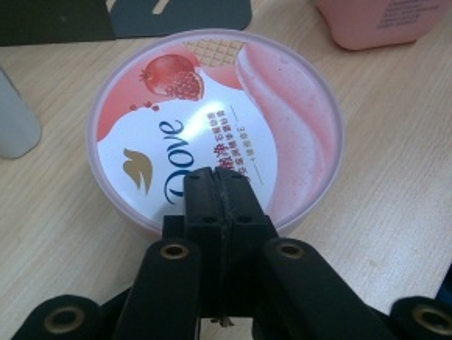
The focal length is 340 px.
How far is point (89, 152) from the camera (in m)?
0.110
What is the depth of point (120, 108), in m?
0.120
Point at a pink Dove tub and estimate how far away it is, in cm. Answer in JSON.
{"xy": [215, 100], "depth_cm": 12.0}
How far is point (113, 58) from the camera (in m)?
0.240
